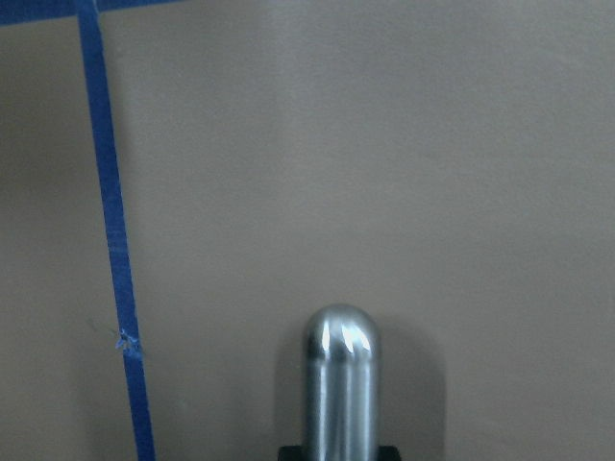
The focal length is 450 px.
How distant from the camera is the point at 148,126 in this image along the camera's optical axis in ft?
0.541

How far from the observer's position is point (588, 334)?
0.449 feet

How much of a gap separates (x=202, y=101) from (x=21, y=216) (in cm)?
10.1

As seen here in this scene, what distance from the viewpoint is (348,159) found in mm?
146

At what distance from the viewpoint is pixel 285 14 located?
142 millimetres

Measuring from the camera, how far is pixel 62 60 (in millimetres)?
169

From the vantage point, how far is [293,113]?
5.84 inches

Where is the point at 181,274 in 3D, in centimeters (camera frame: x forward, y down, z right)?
(17.4, 1.6, -4.9)

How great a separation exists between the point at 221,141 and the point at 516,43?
97 millimetres

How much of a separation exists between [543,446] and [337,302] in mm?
83

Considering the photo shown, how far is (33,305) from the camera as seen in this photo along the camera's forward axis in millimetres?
202

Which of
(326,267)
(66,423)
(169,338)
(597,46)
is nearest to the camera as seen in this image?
(597,46)

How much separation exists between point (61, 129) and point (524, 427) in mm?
202

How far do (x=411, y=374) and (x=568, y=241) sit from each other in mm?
67

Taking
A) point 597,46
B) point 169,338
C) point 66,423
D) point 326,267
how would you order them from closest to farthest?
point 597,46
point 326,267
point 169,338
point 66,423

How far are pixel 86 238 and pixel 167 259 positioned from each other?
0.126 feet

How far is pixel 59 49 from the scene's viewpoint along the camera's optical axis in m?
0.169

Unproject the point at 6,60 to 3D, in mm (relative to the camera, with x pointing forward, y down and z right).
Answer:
(177, -69, -120)

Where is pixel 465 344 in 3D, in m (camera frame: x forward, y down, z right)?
(0.149, 0.037, 0.052)

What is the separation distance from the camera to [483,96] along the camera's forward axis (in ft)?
0.430

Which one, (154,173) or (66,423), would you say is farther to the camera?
(66,423)

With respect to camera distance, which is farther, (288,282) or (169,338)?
(169,338)

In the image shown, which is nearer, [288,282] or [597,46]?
[597,46]
